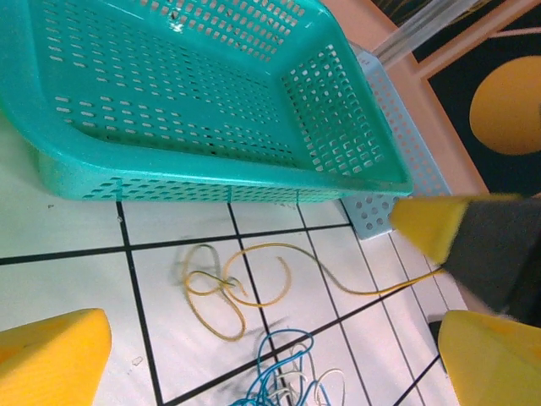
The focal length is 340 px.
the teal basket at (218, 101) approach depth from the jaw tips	29.5 centimetres
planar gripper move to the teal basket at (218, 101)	5.6 centimetres to the left and 1.4 centimetres up
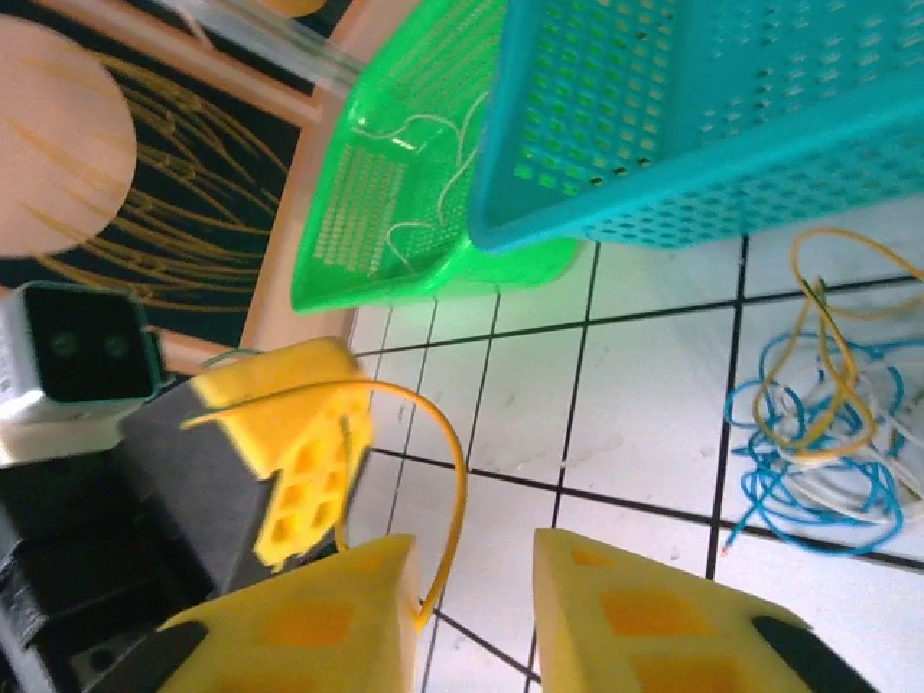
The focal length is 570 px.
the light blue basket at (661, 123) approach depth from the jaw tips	27.2 centimetres
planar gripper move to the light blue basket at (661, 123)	10.9 centimetres to the right and 4.6 centimetres up
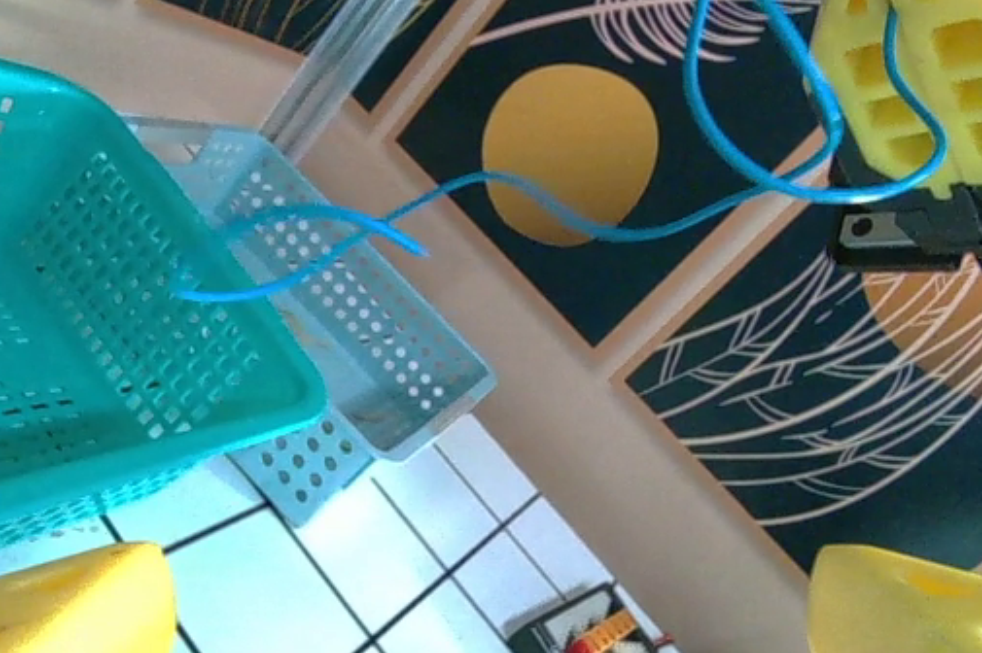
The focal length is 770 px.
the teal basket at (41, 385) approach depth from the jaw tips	27.4 centimetres
